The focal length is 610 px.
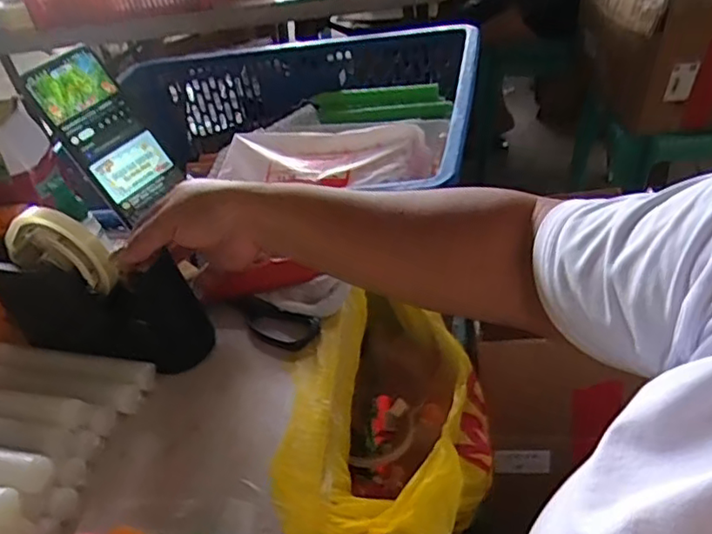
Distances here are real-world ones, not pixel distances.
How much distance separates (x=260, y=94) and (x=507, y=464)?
0.705 meters

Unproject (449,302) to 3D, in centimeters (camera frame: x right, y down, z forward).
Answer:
(6.7, 2.5, 43.4)

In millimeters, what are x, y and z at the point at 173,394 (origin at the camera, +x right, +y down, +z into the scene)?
(-148, 104, 498)

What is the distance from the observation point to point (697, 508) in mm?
207

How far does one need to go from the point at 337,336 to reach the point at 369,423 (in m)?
0.141

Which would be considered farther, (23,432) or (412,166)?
(412,166)

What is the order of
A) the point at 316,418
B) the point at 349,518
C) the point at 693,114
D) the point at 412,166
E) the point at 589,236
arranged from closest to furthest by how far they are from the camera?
1. the point at 589,236
2. the point at 349,518
3. the point at 316,418
4. the point at 412,166
5. the point at 693,114

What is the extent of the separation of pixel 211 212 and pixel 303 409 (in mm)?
160

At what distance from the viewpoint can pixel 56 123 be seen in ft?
1.731

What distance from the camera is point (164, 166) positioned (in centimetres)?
57.9

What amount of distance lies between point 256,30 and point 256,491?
50.66 inches

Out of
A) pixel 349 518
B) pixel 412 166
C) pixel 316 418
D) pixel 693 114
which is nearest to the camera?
pixel 349 518

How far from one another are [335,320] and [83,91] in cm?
29.9

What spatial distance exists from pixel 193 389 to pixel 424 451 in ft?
0.811

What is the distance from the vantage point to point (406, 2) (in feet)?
5.155

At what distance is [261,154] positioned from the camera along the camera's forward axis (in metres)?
0.820

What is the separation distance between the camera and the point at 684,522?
0.685ft

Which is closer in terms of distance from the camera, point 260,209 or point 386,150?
point 260,209

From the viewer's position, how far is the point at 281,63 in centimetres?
98.4

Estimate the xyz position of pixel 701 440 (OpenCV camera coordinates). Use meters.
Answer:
(0.130, 0.065, 0.228)

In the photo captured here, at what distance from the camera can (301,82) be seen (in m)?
1.005

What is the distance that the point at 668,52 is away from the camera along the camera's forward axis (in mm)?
1138

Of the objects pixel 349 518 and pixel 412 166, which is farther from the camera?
pixel 412 166
